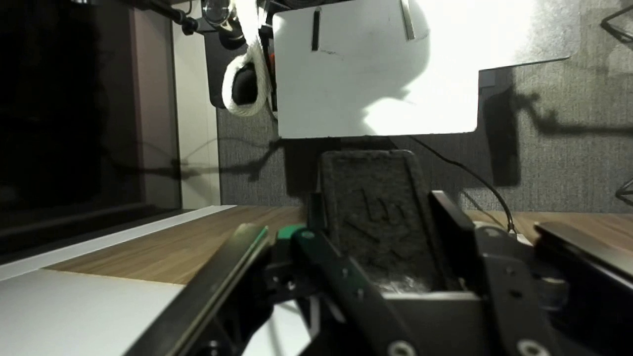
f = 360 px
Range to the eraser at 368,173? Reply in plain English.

It's 17 cm away.

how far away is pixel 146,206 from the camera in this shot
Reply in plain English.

Approximately 162 cm.

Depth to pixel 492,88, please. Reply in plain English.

128 cm.

